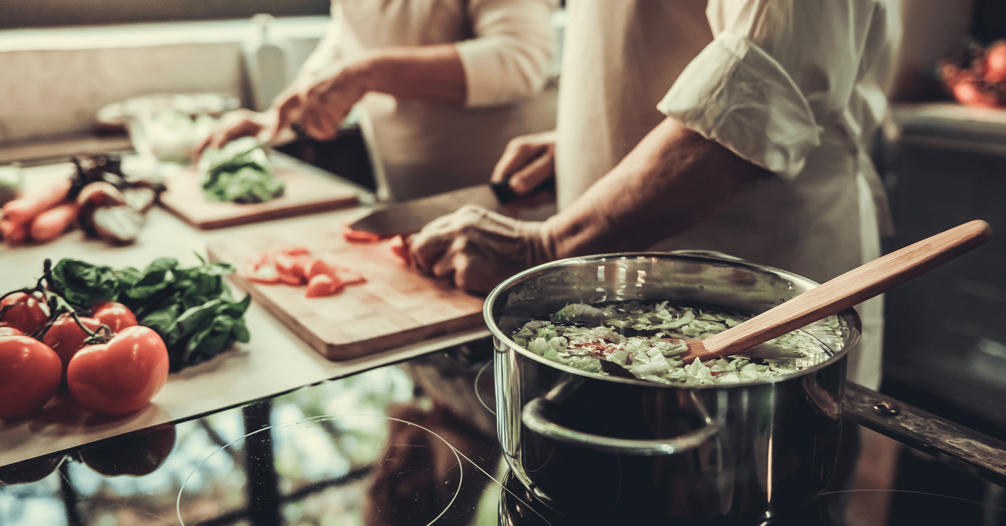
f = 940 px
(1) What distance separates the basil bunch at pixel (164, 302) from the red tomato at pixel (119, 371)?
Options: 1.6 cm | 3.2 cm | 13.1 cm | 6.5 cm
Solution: 13.1 cm
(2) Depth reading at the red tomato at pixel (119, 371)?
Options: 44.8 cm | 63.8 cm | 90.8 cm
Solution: 63.8 cm
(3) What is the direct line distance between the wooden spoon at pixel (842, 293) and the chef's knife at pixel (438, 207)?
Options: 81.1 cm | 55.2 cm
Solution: 55.2 cm
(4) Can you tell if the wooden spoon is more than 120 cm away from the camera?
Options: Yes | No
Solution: No
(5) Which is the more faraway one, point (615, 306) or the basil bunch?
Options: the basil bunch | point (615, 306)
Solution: the basil bunch
